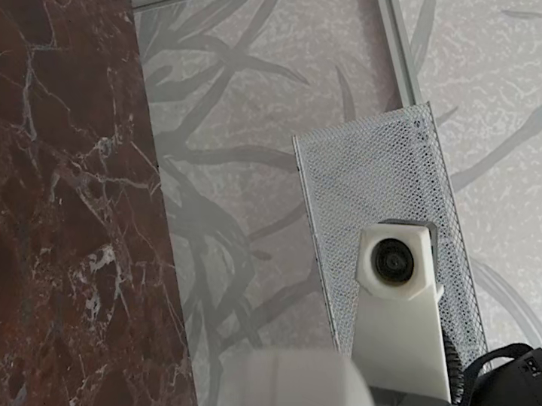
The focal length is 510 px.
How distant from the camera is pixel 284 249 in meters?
0.746

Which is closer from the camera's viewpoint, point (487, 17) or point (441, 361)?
point (441, 361)

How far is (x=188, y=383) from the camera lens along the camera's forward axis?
0.685m

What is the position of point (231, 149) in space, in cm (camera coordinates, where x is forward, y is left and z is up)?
(75.7, 5.4, 7.7)

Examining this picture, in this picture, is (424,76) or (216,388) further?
(216,388)

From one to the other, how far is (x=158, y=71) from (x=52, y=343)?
448 millimetres

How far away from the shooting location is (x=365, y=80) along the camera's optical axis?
723mm

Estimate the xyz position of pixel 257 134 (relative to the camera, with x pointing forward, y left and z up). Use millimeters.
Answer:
(751, 16, 99)

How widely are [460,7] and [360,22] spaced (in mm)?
149

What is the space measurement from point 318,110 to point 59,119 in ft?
1.209

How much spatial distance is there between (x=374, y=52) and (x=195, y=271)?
397mm

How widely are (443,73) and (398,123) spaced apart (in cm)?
11.3

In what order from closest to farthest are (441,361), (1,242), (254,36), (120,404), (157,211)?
(441,361)
(1,242)
(120,404)
(157,211)
(254,36)

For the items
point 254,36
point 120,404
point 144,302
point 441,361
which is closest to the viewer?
point 441,361

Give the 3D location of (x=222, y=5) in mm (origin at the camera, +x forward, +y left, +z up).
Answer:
(757, 70, 284)

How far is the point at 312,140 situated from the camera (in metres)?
0.633

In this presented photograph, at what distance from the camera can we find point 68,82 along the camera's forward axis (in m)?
0.513

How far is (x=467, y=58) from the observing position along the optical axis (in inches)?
27.56

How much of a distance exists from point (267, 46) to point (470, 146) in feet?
1.079

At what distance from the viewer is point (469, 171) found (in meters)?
0.703

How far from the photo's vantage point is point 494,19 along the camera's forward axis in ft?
2.273

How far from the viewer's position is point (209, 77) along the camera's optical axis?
0.760 m

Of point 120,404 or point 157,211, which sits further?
point 157,211
